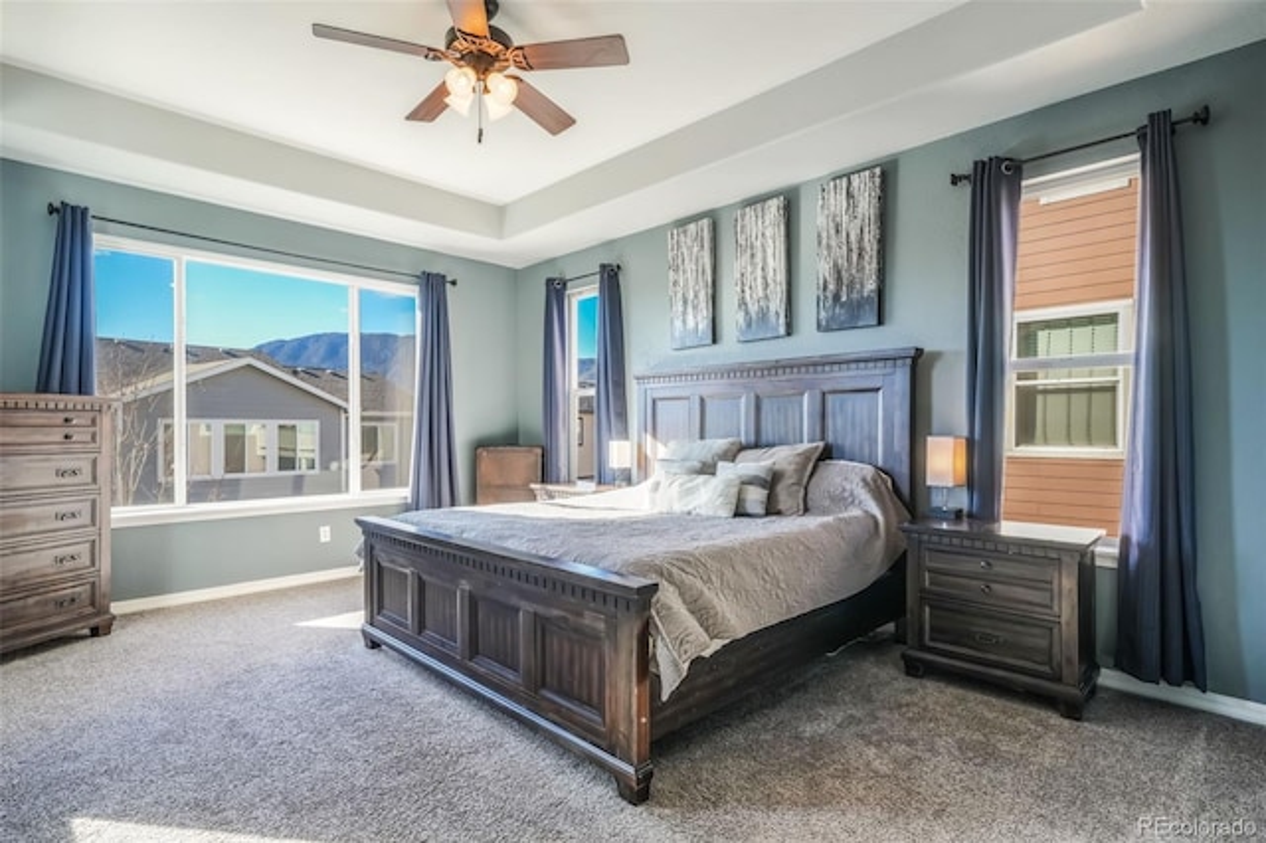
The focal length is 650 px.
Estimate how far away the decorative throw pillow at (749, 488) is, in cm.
349.1
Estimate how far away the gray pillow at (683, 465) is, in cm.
396.6
